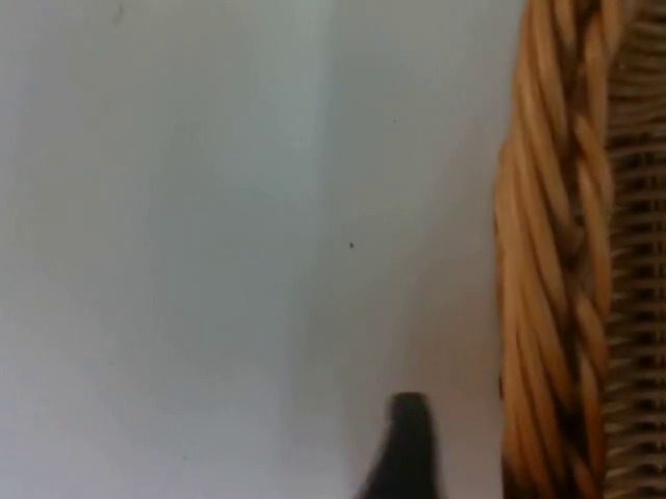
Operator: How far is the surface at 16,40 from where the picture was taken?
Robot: 15.5cm
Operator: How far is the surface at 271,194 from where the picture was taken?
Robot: 16.6cm
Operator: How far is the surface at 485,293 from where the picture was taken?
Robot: 17.5cm
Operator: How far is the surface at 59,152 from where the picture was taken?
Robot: 15.6cm
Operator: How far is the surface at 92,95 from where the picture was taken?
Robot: 15.8cm
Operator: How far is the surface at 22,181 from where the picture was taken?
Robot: 15.4cm
